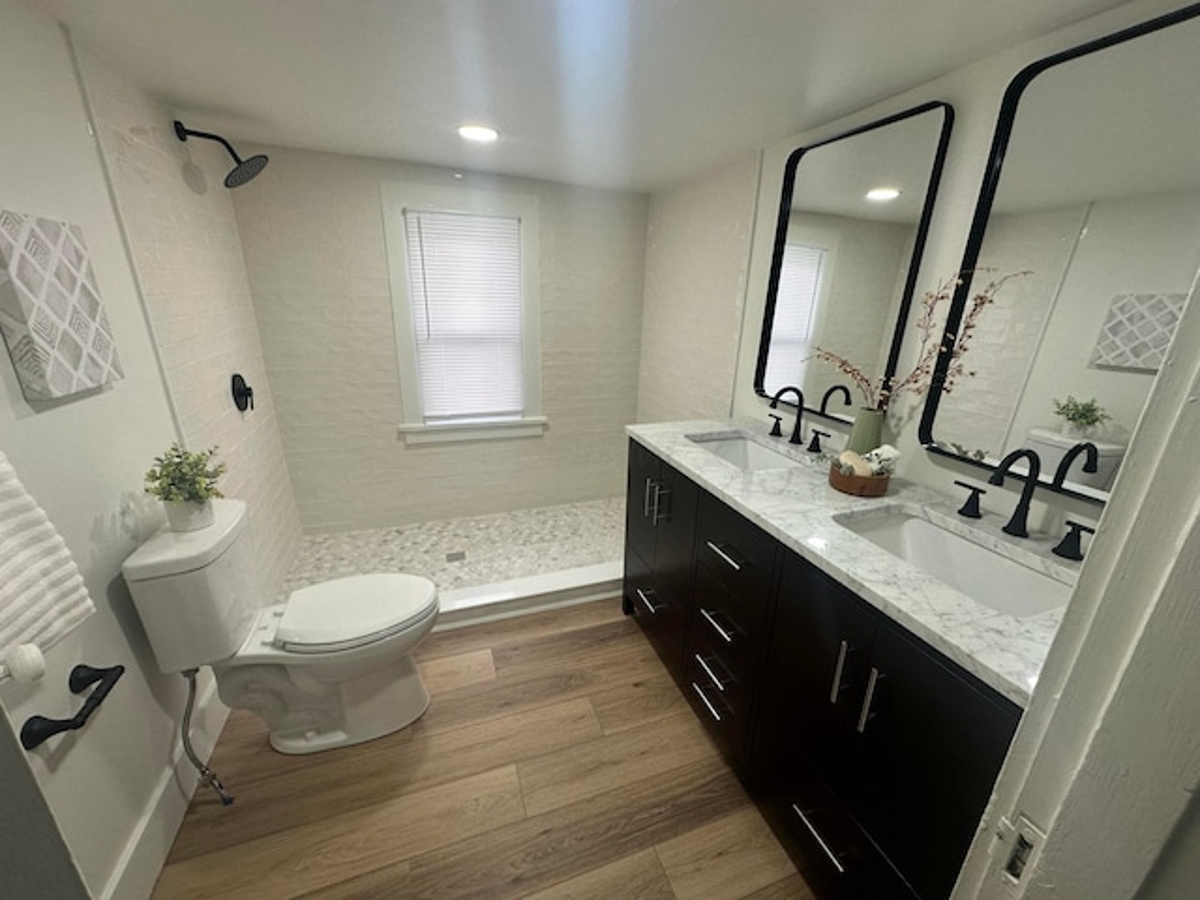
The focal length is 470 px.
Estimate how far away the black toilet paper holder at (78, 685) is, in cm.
96.4
